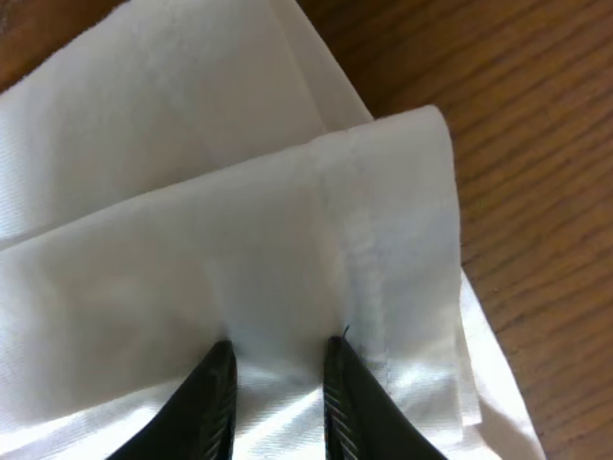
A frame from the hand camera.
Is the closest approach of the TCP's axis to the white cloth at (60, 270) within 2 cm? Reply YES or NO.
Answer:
NO
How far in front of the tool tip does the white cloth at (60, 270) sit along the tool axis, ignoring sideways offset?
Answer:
That'd be 0.2 in.
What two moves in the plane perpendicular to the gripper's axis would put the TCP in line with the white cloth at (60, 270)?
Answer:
The gripper should go 1.8 in to the left and 0.9 in up.
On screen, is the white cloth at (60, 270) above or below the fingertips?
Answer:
In the 2D image, the white cloth at (60, 270) is above the fingertips.
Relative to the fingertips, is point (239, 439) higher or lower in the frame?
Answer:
In the frame, point (239, 439) appears lower than the fingertips.
